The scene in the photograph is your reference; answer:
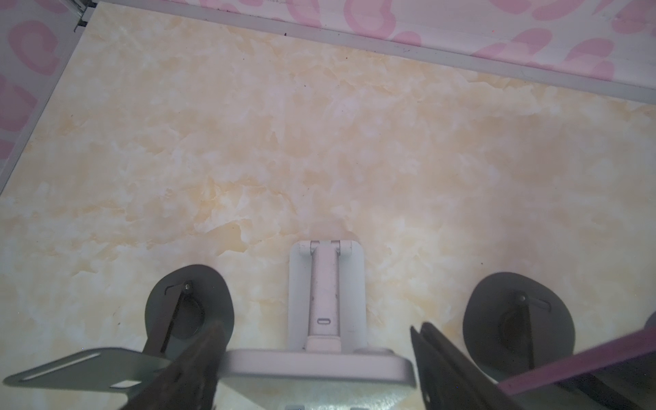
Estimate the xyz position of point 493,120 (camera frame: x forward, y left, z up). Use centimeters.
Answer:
(22.5, -17.0, 7.7)

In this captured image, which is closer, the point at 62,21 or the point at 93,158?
the point at 93,158

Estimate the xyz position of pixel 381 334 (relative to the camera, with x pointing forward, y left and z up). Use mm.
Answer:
(196, -53, -103)

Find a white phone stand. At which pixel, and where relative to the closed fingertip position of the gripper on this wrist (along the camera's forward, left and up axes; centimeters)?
(326, 284), offset (7.5, -0.6, -0.4)

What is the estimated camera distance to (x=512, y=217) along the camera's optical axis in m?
0.206

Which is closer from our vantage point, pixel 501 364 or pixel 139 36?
pixel 501 364

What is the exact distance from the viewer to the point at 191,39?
0.271 metres

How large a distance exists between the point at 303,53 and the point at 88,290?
316 millimetres

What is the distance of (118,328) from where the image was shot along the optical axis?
8.44 inches

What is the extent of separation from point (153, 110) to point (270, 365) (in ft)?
0.943

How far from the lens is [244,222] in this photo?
22.4 centimetres

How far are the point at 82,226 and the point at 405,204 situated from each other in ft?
1.068

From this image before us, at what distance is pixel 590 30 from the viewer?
210 mm

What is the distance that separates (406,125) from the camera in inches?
9.07

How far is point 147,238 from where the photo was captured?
22.9cm

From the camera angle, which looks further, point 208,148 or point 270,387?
point 208,148

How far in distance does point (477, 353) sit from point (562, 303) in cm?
8.1

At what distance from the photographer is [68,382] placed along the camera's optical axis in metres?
0.127
